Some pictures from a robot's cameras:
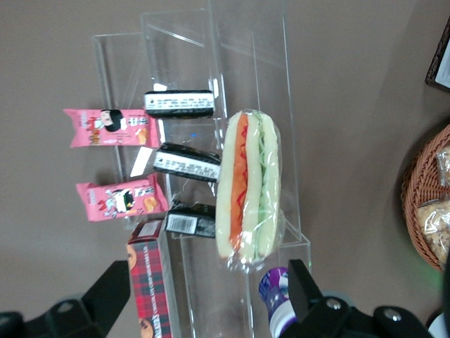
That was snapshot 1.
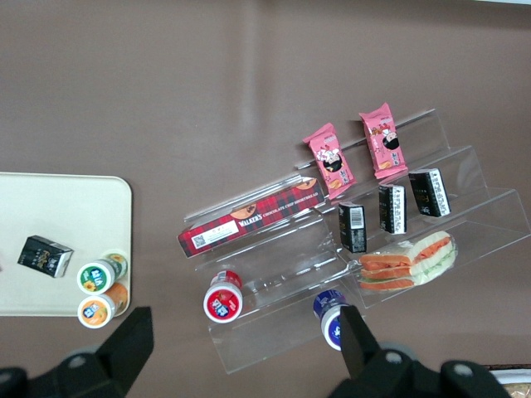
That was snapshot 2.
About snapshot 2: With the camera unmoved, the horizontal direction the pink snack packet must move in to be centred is left.
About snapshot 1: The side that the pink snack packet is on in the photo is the left.
